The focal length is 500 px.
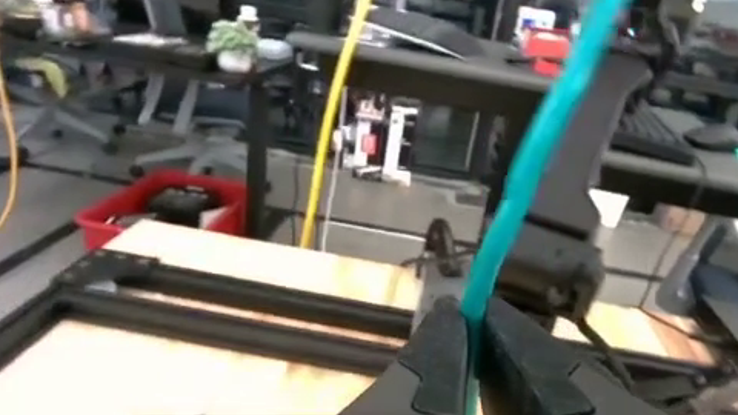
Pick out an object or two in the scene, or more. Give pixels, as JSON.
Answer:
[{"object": "teal-green cord", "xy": [555, 137]}]

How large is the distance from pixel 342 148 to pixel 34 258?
172.4 cm

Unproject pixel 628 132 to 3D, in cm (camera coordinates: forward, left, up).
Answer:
(67.7, -36.6, 10.6)

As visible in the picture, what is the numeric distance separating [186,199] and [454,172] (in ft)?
5.839

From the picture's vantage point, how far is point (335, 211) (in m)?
2.584

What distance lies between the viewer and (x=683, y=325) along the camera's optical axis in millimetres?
498

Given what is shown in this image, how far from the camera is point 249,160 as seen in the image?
200.8cm

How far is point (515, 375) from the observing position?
68 millimetres

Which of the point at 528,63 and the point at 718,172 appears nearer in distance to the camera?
the point at 718,172

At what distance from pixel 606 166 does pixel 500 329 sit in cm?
66.5

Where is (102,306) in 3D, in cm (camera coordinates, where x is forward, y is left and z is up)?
(40.7, 20.9, -7.9)

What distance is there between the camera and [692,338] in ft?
1.555

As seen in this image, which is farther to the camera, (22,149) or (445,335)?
(22,149)

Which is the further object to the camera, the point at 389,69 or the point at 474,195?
the point at 474,195

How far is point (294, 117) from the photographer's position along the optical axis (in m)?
3.279

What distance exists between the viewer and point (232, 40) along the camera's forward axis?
1548 mm

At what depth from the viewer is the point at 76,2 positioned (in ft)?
6.125

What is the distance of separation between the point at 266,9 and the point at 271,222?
149.3cm
